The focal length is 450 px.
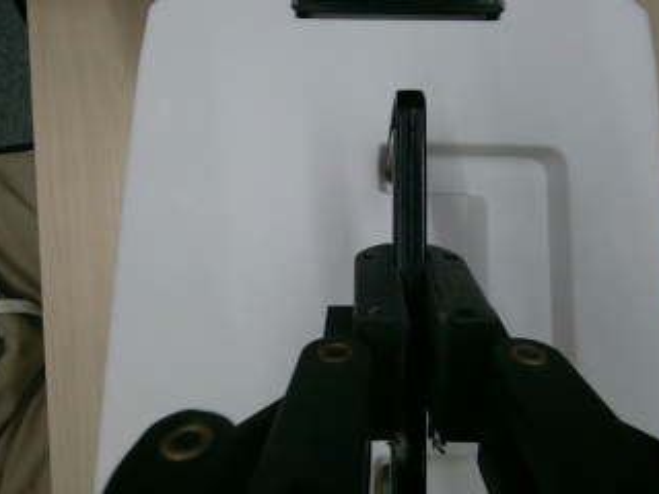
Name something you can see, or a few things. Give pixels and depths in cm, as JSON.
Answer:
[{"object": "lid", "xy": [254, 206], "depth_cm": 12.6}, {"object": "raised handle", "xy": [410, 175], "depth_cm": 8.3}]

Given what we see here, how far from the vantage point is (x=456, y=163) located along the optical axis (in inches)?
5.01

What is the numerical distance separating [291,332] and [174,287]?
0.03m

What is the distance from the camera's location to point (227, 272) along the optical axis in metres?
0.12

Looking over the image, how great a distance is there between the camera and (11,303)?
0.42m

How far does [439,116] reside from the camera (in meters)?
0.13

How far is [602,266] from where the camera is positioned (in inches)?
4.51

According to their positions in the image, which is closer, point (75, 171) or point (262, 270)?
point (262, 270)

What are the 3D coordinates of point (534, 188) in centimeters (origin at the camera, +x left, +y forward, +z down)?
(-5.9, 12.4, -1.7)

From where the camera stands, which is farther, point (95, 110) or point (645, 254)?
point (95, 110)

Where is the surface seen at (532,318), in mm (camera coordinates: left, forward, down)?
(-55, 118, 19)

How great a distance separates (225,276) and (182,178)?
3.1 cm

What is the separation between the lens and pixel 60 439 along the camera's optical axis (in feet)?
1.04

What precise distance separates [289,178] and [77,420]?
289 mm

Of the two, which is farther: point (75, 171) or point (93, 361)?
point (75, 171)

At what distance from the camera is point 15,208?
1.405 ft

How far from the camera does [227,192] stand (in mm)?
127

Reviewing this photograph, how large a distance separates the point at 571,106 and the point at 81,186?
0.35 metres
